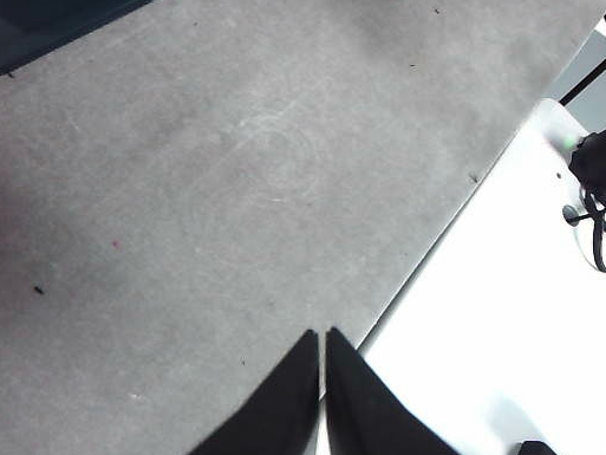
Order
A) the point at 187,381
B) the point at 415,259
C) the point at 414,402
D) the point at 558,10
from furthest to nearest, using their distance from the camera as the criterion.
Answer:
the point at 558,10
the point at 415,259
the point at 414,402
the point at 187,381

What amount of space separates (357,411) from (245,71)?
1.043 feet

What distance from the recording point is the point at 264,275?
1.082ft

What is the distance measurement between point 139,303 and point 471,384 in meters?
0.23

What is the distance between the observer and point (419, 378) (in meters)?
0.35

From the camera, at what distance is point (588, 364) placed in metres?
0.42

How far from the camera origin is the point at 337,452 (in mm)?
102

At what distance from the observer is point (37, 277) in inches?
10.94

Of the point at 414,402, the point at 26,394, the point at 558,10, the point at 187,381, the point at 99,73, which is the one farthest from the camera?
the point at 558,10

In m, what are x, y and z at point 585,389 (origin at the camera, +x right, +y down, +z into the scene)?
(0.218, 0.125, 0.412)

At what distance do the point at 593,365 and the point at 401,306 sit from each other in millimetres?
183

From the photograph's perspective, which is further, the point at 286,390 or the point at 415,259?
the point at 415,259

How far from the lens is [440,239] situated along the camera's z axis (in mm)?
398

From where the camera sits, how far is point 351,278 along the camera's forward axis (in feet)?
1.17

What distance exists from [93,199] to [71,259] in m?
0.04

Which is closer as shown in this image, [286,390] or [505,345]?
[286,390]

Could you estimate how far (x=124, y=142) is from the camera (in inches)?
12.52

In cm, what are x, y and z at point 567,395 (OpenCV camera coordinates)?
(19.9, 12.7, 40.2)

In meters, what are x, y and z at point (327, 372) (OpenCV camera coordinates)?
(0.005, 0.028, 0.103)

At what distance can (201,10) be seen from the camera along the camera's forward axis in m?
0.37

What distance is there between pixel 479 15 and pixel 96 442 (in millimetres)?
464

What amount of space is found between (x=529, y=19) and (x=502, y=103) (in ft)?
0.41

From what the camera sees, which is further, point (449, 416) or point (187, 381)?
point (449, 416)
